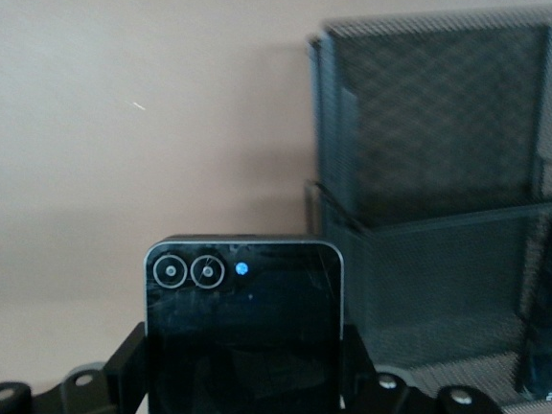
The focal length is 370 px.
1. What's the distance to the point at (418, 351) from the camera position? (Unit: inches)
16.2 in
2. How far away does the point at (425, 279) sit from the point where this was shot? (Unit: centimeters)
41.8 cm
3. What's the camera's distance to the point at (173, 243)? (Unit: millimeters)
133 mm
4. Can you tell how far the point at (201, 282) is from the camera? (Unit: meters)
0.135 m
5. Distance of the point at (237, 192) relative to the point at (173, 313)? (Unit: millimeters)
240 mm
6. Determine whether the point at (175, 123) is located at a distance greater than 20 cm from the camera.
yep
